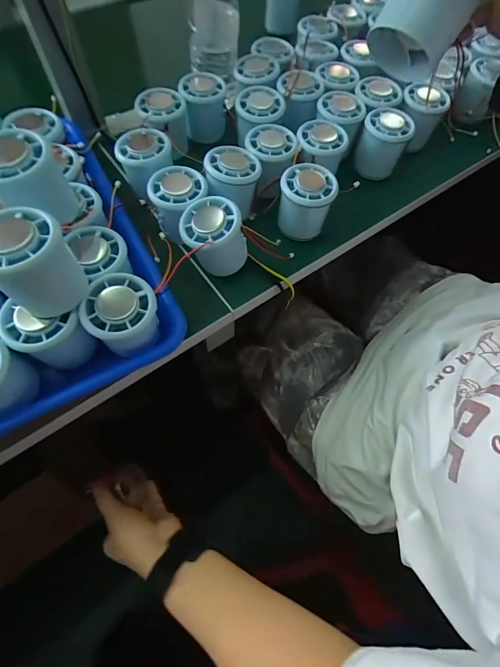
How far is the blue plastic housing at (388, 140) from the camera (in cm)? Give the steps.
Edges: (394, 108), (372, 180)
True size ≈ 9.1 cm
Size in pixels = √((394 - 372)² + (180 - 108)²) = 75 px
Focal length ≈ 330 px
Distance = focal length · true size / size in pixels = 330 · 9.1 / 75 = 40.0 cm
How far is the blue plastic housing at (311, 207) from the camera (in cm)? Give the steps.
Edges: (308, 163), (308, 241)
True size ≈ 8.2 cm
Size in pixels = 241 - 163 = 78 px
Distance = focal length · true size / size in pixels = 330 · 8.2 / 78 = 34.7 cm
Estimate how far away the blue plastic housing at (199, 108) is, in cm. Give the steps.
Edges: (202, 72), (202, 144)
True size ≈ 9.1 cm
Size in pixels = 144 - 72 = 72 px
Distance = focal length · true size / size in pixels = 330 · 9.1 / 72 = 41.7 cm
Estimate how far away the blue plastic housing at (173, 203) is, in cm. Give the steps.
Edges: (198, 172), (165, 234)
True size ≈ 7.3 cm
Size in pixels = √((198 - 165)² + (234 - 172)²) = 70 px
Distance = focal length · true size / size in pixels = 330 · 7.3 / 70 = 34.4 cm
